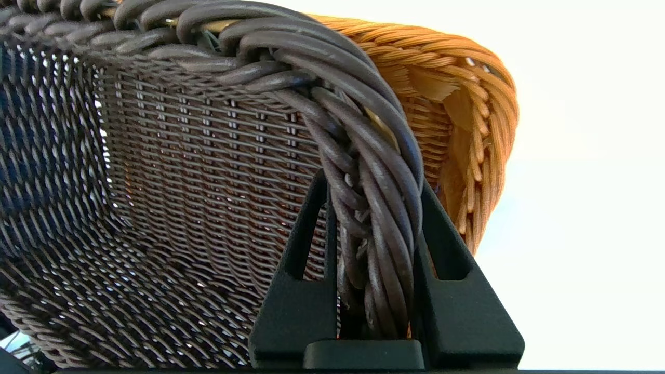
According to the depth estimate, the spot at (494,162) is 137 millimeters from the camera.
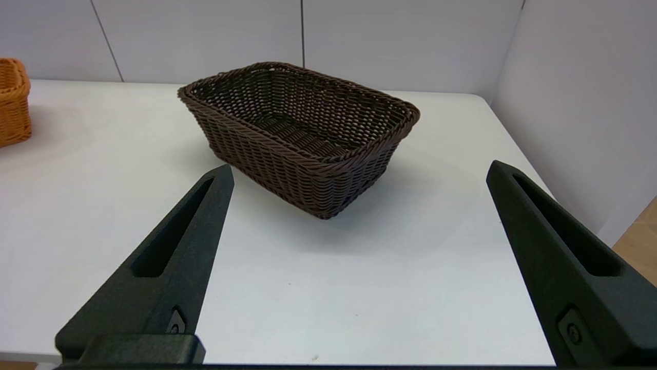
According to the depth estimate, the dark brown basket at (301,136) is 526 millimeters from the camera.
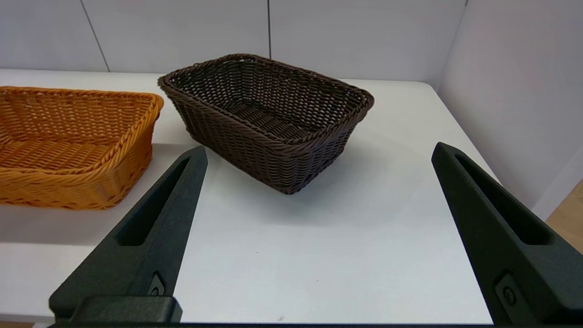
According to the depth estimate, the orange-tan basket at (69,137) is 462 millimeters from the camera.
